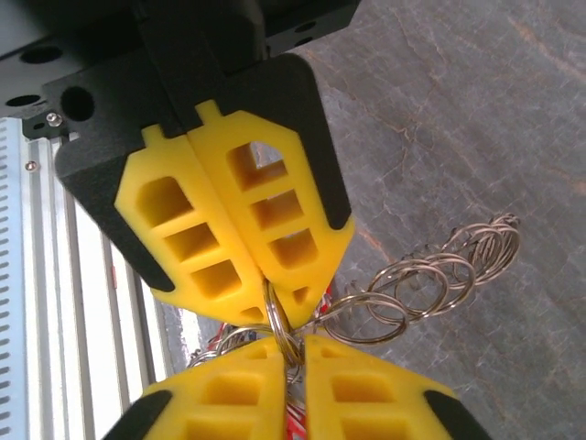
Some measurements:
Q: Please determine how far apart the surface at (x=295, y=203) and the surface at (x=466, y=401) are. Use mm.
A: Approx. 240 mm.
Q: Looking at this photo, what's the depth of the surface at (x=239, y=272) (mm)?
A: Approx. 88 mm.
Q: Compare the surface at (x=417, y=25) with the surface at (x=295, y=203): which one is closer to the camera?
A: The surface at (x=295, y=203).
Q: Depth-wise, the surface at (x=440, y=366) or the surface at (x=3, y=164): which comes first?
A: The surface at (x=440, y=366).
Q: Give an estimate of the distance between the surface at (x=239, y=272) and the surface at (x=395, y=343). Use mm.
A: Approx. 212 mm.
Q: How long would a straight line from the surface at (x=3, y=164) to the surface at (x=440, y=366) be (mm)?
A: Approx. 428 mm.
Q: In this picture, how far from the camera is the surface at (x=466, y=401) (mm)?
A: Approx. 248 mm.
